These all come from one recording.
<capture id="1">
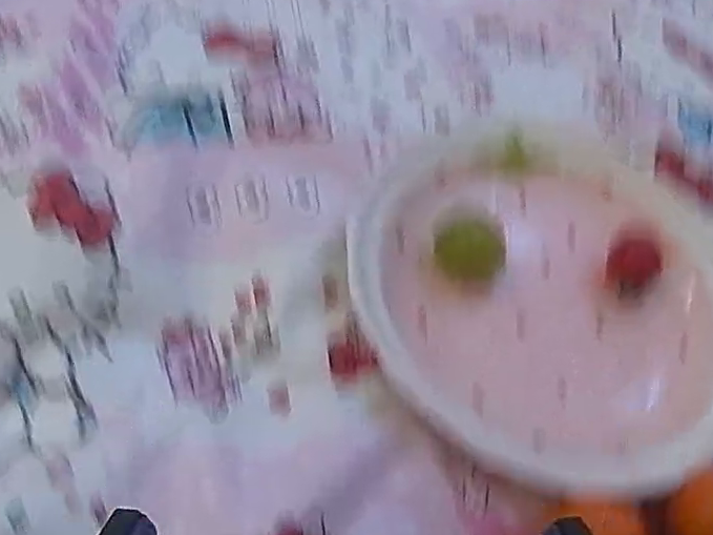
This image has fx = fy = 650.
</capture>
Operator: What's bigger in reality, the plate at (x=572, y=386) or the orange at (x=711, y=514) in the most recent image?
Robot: the plate
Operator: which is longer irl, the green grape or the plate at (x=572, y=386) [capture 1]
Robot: the plate
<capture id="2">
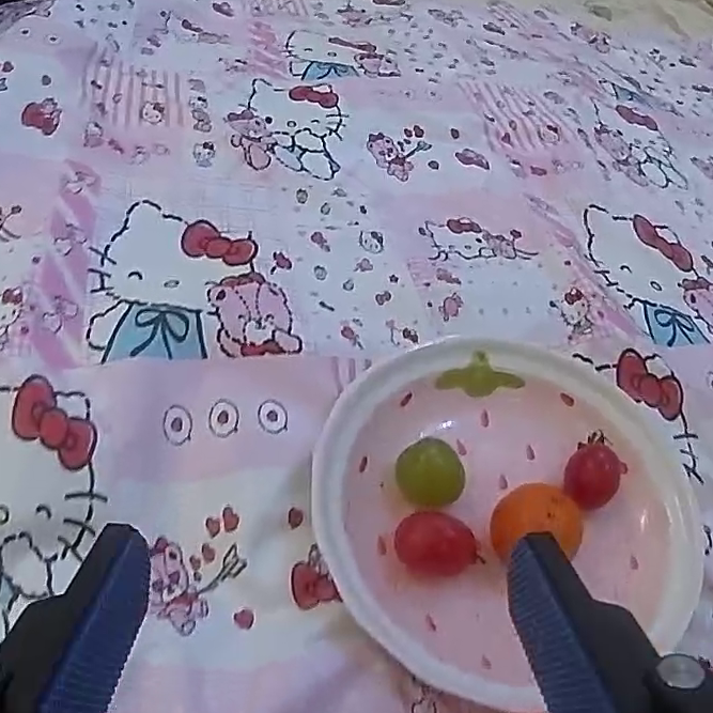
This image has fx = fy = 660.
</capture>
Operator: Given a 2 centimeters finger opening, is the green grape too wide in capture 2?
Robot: yes
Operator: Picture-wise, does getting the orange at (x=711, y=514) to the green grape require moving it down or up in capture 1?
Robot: up
